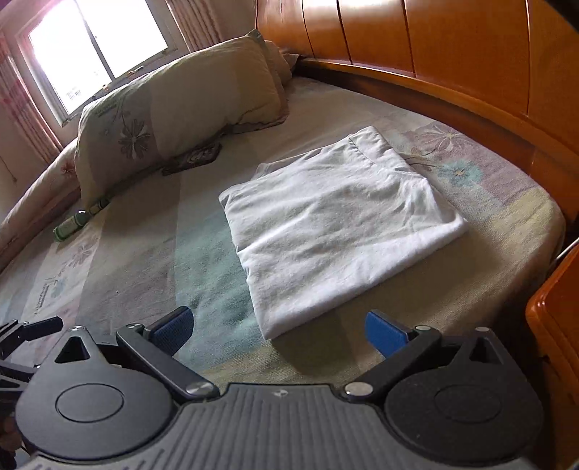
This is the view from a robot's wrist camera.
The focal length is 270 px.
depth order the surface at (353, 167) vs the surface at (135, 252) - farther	the surface at (135, 252)
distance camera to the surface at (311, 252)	0.272 m
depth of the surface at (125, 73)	1.853 m
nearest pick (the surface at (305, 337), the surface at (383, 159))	the surface at (305, 337)
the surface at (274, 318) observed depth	0.236 m
